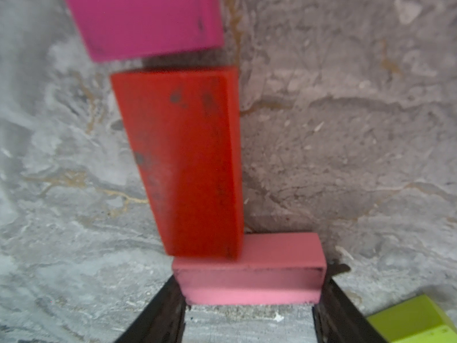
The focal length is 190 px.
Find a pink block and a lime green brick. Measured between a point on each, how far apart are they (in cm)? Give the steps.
Pink block: at (276, 274), depth: about 7.3 cm
Lime green brick: at (414, 322), depth: about 10.1 cm
Offset across the image: about 8.5 cm
Depth offset = 10.1 - 7.3 = 2.8 cm
Distance = sqrt(offset across the image^2 + depth offset^2) = sqrt(8.5^2 + 2.8^2) = 8.9 cm
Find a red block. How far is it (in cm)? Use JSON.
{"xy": [178, 107], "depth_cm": 4.6}
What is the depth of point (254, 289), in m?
0.08
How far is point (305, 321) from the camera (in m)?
0.12
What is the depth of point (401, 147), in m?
0.07
